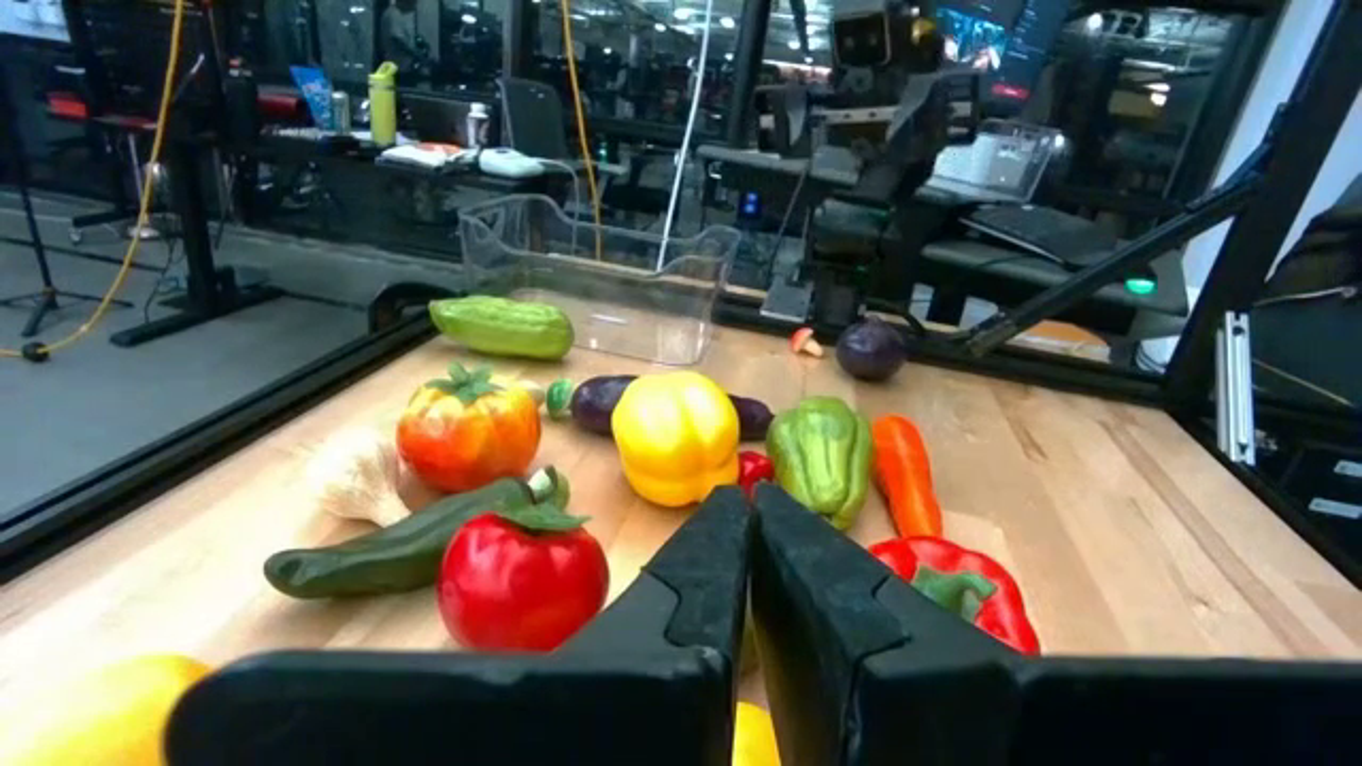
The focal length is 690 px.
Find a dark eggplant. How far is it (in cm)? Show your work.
Pixel: (867, 343)
Endpoints: (837, 348), (903, 348)
Apparent size = 903 - 837 = 66 px
True size ≈ 6.3 cm
Distance = focal length × true size / apparent size = 690 × 6.3 / 66 = 65.9 cm
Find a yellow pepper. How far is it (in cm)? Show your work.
Pixel: (673, 422)
Endpoints: (674, 373), (674, 505)
Apparent size = 505 - 373 = 132 px
True size ≈ 8.2 cm
Distance = focal length × true size / apparent size = 690 × 8.2 / 132 = 42.9 cm
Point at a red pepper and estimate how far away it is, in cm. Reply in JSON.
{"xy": [952, 573], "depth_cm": 27.8}
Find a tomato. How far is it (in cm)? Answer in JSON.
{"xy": [522, 584], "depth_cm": 27.8}
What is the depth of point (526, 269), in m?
0.630
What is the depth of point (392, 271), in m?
3.472
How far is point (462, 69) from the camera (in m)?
3.419
